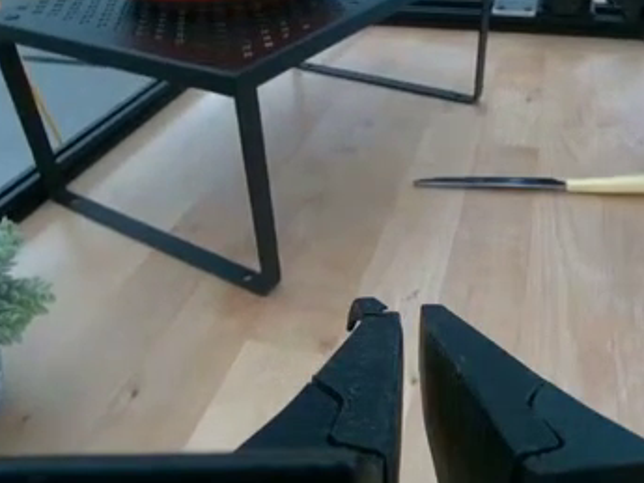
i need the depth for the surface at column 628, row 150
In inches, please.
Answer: 18.3
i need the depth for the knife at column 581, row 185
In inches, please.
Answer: 16.6
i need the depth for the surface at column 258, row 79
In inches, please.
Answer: 11.4
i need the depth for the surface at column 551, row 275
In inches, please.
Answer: 14.0
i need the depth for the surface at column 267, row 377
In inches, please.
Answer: 12.2
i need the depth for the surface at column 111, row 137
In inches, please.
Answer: 20.7
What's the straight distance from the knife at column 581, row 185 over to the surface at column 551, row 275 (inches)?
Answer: 4.0
